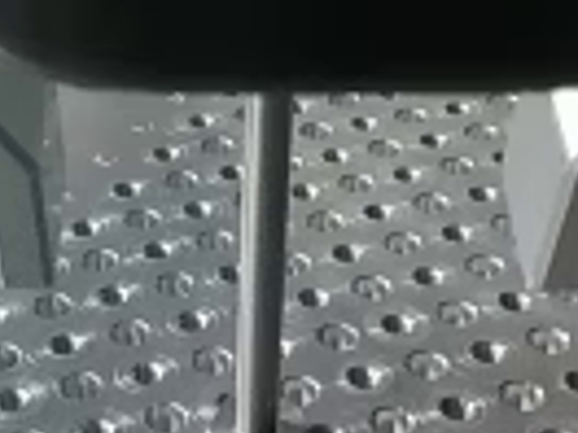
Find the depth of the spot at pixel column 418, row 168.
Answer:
13.8 in
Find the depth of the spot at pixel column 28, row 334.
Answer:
11.2 in
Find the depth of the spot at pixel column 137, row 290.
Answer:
11.9 in
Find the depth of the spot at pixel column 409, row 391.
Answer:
10.9 in
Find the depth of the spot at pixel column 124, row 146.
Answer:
14.0 in
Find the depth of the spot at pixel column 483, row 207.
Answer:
13.2 in
